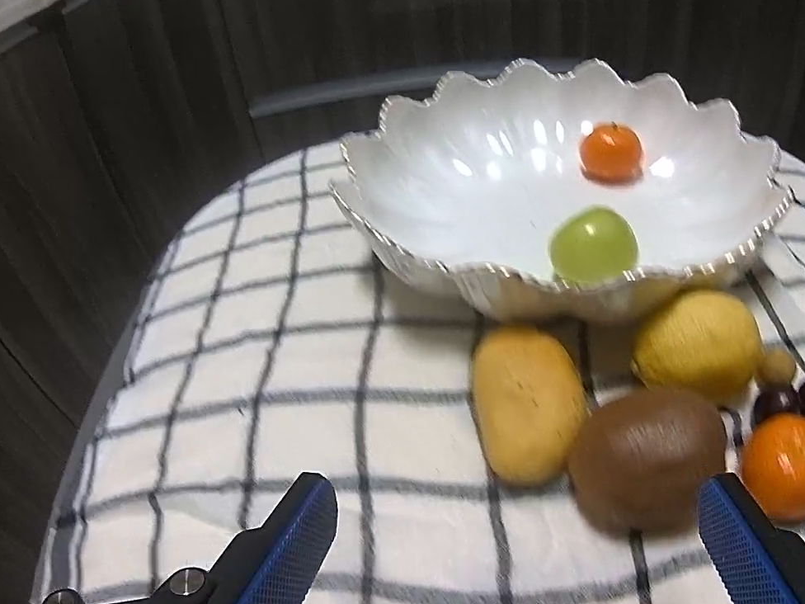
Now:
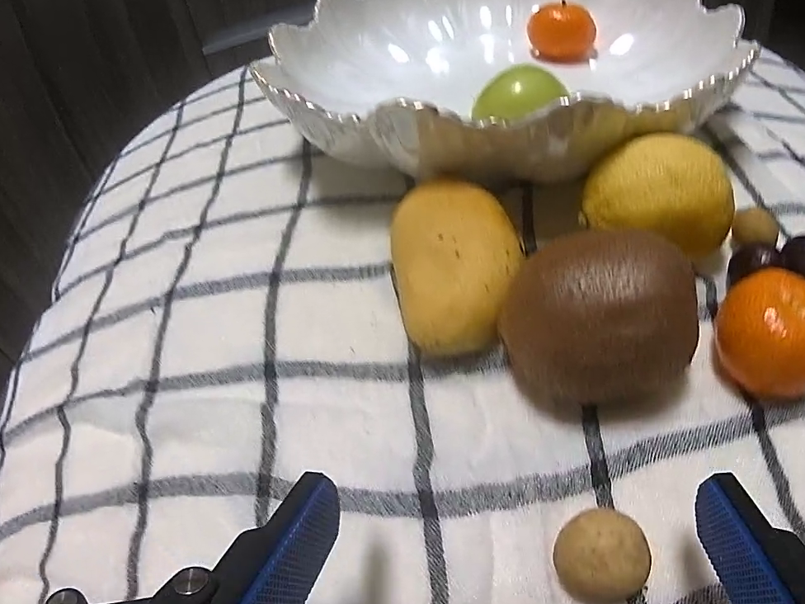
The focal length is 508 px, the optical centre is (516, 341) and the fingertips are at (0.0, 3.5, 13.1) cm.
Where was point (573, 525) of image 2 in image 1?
out of view
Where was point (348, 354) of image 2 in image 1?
[434, 474]
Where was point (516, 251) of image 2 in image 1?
[581, 397]
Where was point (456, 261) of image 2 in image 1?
[533, 409]
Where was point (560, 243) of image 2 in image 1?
[620, 401]
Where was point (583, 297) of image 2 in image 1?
[640, 455]
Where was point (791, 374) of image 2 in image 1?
[797, 503]
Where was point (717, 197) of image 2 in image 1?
[747, 352]
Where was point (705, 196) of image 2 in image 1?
[738, 353]
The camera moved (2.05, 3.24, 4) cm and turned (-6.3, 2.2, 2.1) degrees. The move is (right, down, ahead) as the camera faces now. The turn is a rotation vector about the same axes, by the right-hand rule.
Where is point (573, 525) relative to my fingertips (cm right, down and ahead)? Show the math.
Match in image 1: out of view, so can't triangulate
Estimated depth ~ 13.1 cm
Right of the camera ~ 1.5 cm
Down from the camera ~ 5.0 cm
From the fingertips = (right, down, depth) - fingertips = (1.5, 5.0, 13.1) - (0.0, 3.5, 13.1) = (1.5, 1.5, 0.0) cm
Between the fingers? maybe
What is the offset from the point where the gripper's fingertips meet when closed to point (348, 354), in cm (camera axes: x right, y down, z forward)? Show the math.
Match in image 1: (434, 474)
Lens distortion: small
Corrected for the turn = (434, 474) rotated by (6.3, -2.2, -2.1) degrees = (420, 420)
Parallax in x = 420 - 348 = 72 px
Pixels from centre = 420 - 516 = -96 px
Depth = (focal length * move right - pixels from centre * move ahead) / parallax = (508 * 2.05 - (-96) * 4) / 72 = (1041.4 - (-384)) / 72 = 1425.4 / 72 = 19.8 cm
Right of the camera ~ -6.8 cm
Down from the camera ~ 0.5 cm
From the fingertips = (right, down, depth) - fingertips = (-6.8, 0.5, 19.8) - (0.0, 3.5, 13.1) = (-6.8, -3.0, 6.7) cm
Between the fingers? no
